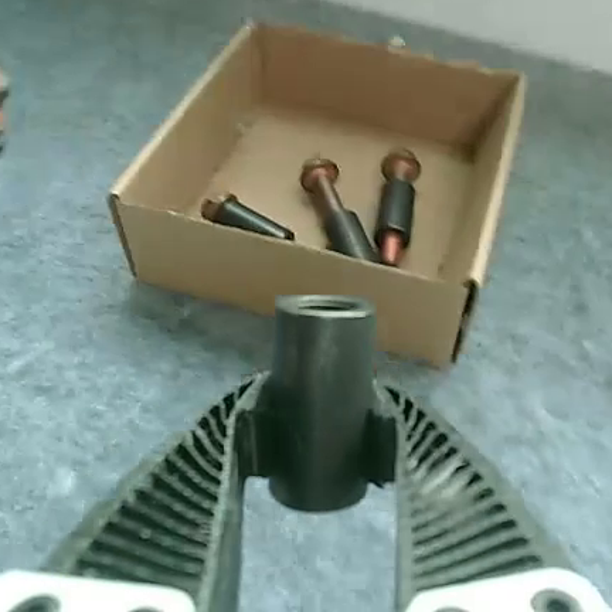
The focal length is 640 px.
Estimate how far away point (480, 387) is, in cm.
26.4
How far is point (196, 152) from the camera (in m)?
0.317
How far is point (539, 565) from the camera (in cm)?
7.9
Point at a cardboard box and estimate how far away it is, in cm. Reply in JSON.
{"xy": [288, 95], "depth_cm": 37.0}
